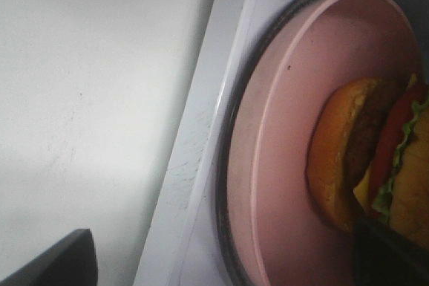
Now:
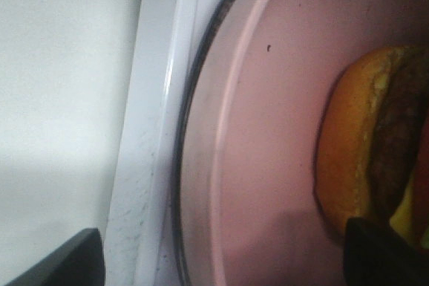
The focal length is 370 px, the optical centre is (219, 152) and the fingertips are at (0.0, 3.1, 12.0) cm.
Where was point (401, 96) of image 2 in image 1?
[371, 111]
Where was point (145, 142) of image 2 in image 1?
[203, 118]
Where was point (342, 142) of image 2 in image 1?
[329, 137]
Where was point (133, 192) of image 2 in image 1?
[190, 150]
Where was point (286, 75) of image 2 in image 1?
[297, 86]
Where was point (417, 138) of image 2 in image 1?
[377, 139]
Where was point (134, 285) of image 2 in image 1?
[187, 209]
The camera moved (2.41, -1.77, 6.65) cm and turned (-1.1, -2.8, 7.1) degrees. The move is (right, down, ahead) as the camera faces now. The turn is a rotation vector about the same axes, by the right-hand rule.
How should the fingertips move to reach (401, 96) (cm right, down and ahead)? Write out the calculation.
In image 1: (371, 111)
Lens distortion: small
With the camera's turn undone = (371, 111) rotated by (1.1, 2.8, -7.1) degrees = (386, 83)
Disparity in x = 386 - 401 = -15 px
Pixels from centre = 386 - 219 = 167 px
Depth = (focal length * move right - pixels from centre * move ahead) / disparity = (370 * 2.41 - 167 * 6.65) / (-15) = (891.7 - 1110.55) / (-15) = -218.85 / (-15) = 14.6 cm
Right of the camera = (x - centre x) * depth / focal length = (401 - 219) * 14.6 / 370 = 7.2 cm
Down from the camera = (y - centre y) * depth / focal length = (96 - 152) * 14.6 / 370 = -2.2 cm
From the fingertips = (right, down, depth) - fingertips = (7.2, -2.2, 14.6) - (0.0, 3.1, 12.0) = (7.2, -5.3, 2.6) cm
Would the fingertips close on that exact spot? no
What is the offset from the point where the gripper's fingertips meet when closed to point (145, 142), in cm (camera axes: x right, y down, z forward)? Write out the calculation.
In image 1: (203, 118)
Lens distortion: small
With the camera's turn undone = (203, 118) rotated by (1.1, 2.8, -7.1) degrees = (217, 112)
Disparity in x = 217 - 145 = 72 px
Pixels from centre = 217 - 219 = -2 px
Depth = (focal length * move right - pixels from centre * move ahead) / disparity = (370 * 2.41 - (-2) * 6.65) / 72 = (891.7 - (-13.3)) / 72 = 905 / 72 = 12.6 cm
Right of the camera = (x - centre x) * depth / focal length = (145 - 219) * 12.6 / 370 = -2.5 cm
Down from the camera = (y - centre y) * depth / focal length = (142 - 152) * 12.6 / 370 = -0.3 cm
From the fingertips = (right, down, depth) - fingertips = (-2.5, -0.3, 12.6) - (0.0, 3.1, 12.0) = (-2.5, -3.4, 0.6) cm
Would the fingertips close on that exact spot? no
